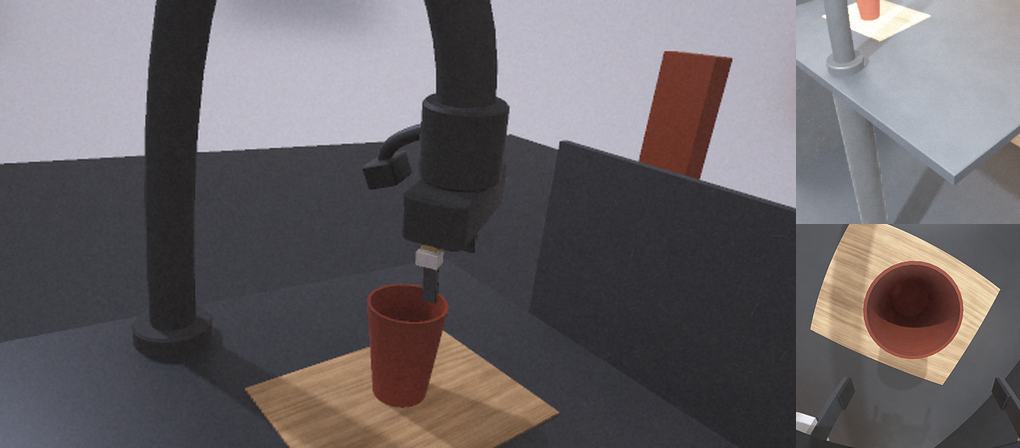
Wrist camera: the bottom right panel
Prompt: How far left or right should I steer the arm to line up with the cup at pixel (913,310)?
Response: 0.015 m to the left.

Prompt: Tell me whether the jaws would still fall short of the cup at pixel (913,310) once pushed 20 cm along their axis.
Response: No.

